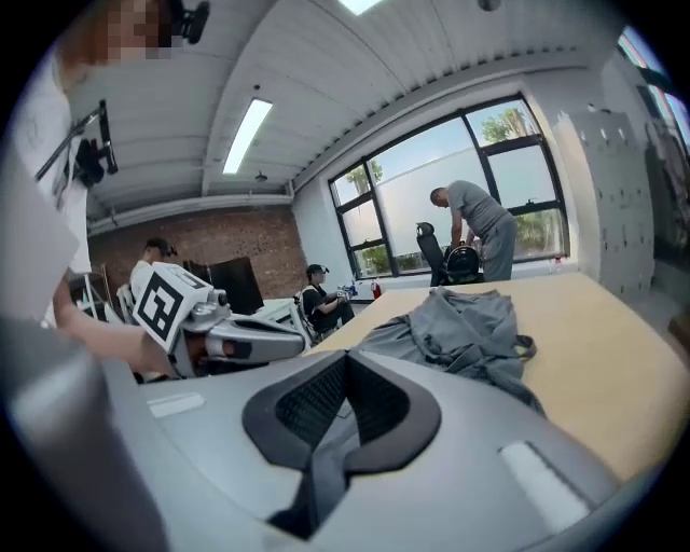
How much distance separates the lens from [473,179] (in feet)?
5.340

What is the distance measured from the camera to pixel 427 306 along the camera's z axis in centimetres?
55.2

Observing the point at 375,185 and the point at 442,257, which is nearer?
the point at 442,257

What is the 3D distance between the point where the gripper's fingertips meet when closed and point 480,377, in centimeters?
29.9

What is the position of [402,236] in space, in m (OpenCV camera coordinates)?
(0.847, -0.581, 2.516)

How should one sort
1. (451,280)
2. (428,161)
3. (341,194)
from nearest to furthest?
(451,280)
(428,161)
(341,194)

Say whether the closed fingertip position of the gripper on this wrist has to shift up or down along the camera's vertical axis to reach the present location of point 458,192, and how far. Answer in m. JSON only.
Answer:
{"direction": "up", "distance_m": 0.731}

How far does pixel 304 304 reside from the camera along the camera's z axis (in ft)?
6.147

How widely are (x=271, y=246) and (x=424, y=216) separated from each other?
9.635 feet

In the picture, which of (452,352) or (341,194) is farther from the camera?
(341,194)

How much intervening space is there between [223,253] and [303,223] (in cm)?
177.0

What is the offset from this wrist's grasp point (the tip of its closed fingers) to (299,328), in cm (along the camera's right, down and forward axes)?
(-48.0, 48.0, 136.3)

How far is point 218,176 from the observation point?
1.991 meters

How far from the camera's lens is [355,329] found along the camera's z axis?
61.1 cm

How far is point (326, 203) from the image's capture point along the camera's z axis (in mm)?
2962

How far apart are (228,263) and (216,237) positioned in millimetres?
2020

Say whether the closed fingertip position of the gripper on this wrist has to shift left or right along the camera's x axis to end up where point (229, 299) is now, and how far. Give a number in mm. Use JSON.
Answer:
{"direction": "left", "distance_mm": 930}

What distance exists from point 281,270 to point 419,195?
296.1 cm

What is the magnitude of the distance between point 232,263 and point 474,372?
150.4cm

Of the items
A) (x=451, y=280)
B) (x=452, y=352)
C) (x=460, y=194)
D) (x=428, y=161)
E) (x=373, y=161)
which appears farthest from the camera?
(x=373, y=161)

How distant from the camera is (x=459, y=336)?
353mm

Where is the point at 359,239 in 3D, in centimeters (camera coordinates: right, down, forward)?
(18.1, -62.7, 305.7)

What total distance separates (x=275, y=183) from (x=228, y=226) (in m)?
1.342

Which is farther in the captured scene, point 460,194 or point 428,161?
point 428,161

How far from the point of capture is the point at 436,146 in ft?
5.820

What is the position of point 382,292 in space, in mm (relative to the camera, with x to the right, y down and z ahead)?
(533, 333, 2651)

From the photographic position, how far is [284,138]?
1.827m
